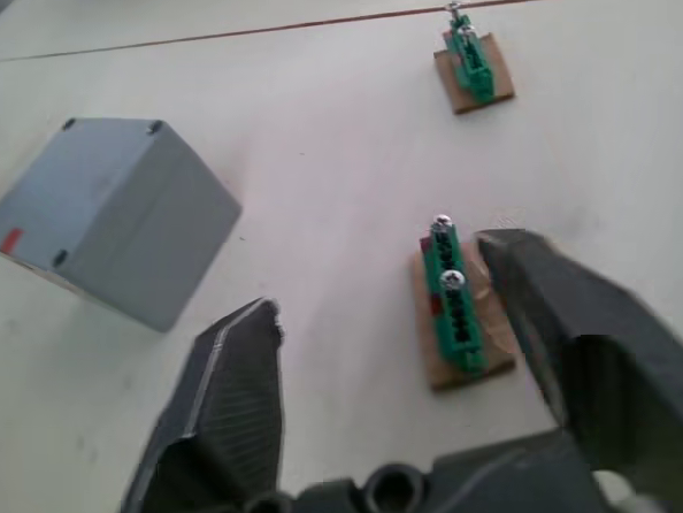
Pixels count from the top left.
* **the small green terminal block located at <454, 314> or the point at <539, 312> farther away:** small green terminal block located at <454, 314>
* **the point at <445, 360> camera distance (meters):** 0.13
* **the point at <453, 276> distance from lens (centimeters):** 13
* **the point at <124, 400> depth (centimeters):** 18
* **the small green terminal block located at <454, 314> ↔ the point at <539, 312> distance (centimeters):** 6
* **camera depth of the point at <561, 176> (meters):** 0.16
